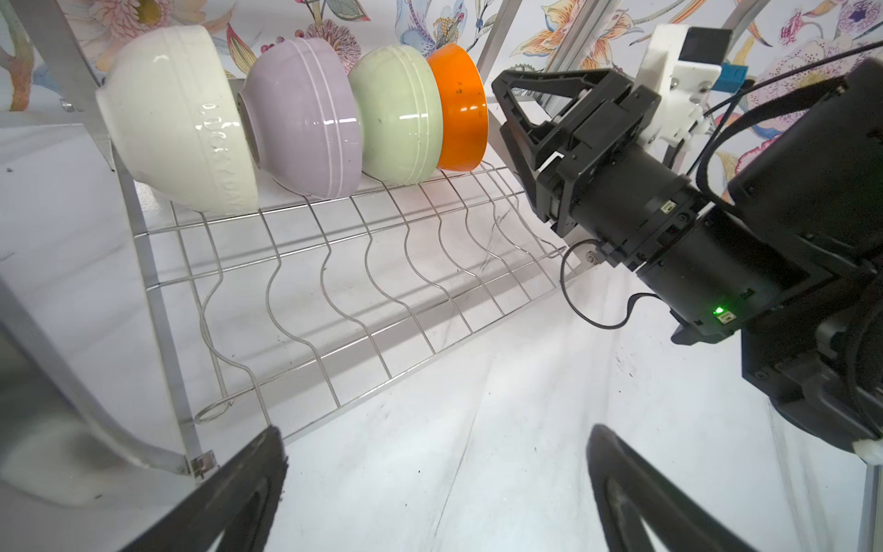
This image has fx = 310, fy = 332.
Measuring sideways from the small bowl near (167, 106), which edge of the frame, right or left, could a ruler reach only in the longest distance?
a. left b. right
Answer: b
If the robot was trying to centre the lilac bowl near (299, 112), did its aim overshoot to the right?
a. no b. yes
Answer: b
